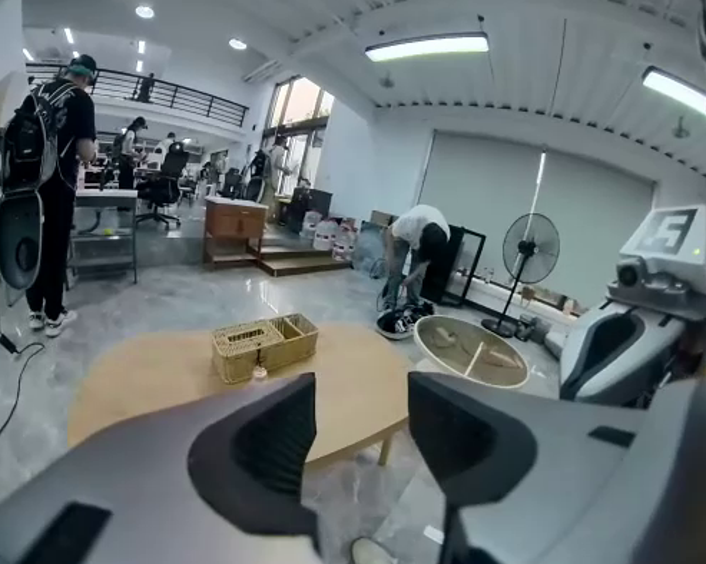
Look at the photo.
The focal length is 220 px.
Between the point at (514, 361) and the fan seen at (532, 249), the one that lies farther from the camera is the fan seen at (532, 249).
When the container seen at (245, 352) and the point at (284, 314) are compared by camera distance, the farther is the point at (284, 314).
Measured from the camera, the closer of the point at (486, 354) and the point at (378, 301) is the point at (486, 354).
